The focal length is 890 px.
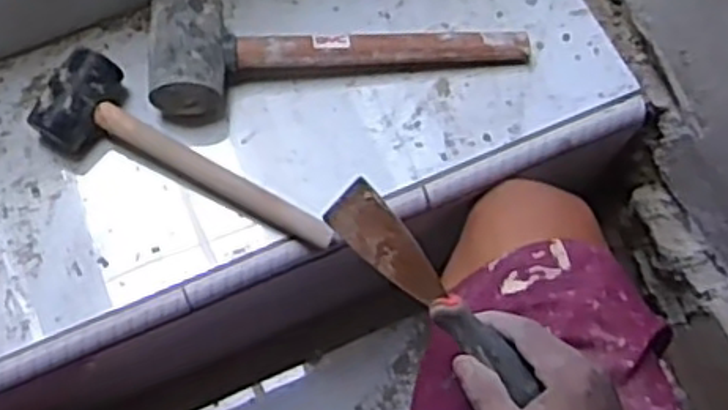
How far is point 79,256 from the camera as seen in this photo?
662 millimetres

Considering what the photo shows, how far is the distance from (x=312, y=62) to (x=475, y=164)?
0.150 metres

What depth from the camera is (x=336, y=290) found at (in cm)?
88.7

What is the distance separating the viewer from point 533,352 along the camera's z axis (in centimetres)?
55.8

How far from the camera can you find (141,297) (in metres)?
0.659

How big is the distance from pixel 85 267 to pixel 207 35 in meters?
0.197

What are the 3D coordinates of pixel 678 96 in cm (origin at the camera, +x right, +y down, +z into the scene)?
(24.7, -8.6, 72.0)

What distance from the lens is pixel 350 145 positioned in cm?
69.4

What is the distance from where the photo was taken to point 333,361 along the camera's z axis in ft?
2.915

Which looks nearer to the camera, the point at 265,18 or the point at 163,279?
the point at 163,279

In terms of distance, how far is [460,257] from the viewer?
2.312 ft

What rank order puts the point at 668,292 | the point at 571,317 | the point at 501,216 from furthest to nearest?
the point at 668,292 → the point at 501,216 → the point at 571,317

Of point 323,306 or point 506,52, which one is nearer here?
point 506,52

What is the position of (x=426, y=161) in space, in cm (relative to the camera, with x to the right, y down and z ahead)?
(4.8, -3.4, 70.0)

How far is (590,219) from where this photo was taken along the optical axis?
0.693m

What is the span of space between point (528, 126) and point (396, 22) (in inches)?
5.49

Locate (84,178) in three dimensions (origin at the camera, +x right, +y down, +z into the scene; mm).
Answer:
(-218, -20, 683)

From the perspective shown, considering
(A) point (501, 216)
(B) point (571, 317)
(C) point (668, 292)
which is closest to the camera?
(B) point (571, 317)

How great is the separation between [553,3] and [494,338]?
1.048ft

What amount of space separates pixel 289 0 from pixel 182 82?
144mm

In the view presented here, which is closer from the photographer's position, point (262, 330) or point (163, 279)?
point (163, 279)

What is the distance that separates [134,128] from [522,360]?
0.329 meters

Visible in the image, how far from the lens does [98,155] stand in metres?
0.690
